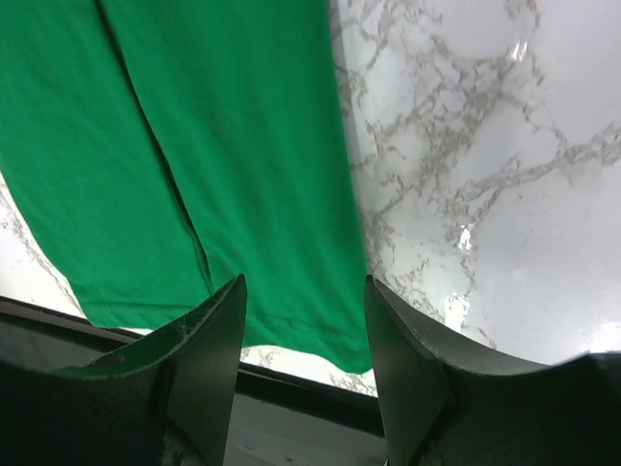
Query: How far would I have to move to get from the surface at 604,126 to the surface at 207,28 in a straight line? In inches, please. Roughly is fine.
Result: ~6 inches
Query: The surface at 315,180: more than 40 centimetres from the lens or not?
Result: no
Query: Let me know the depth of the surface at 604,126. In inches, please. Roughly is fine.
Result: ~5 inches
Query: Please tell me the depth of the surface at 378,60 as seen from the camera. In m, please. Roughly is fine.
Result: ~0.14 metres
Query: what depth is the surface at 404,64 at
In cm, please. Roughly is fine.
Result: ~13 centimetres
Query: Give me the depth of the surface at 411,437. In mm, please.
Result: ~83 millimetres
